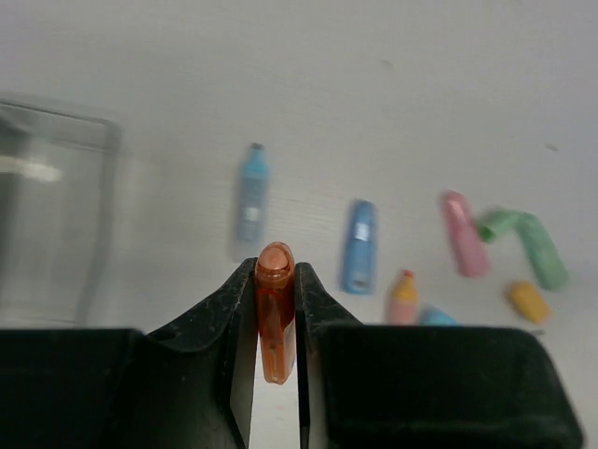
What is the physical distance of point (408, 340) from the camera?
3.4 centimetres

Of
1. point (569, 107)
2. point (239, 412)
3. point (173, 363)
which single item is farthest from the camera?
point (569, 107)

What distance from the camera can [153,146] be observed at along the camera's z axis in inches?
12.03

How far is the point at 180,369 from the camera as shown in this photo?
1.87 inches

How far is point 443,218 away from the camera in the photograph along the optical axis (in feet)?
1.18

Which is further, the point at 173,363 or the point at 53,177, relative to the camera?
the point at 53,177

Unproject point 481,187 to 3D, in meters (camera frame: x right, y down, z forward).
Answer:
(0.193, -0.041, 0.372)

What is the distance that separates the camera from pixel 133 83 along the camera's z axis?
0.30 metres

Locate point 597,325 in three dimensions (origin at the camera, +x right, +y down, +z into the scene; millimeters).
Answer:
(336, 107, 399)

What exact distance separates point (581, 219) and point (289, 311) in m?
0.42

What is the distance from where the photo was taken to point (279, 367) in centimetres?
13.9

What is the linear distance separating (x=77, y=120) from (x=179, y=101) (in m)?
0.08

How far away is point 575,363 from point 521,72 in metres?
0.32

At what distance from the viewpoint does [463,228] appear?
1.157ft

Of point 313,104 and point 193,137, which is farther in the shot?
point 313,104

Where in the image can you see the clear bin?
(56,225)

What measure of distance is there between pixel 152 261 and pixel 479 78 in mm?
366

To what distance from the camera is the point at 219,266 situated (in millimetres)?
315
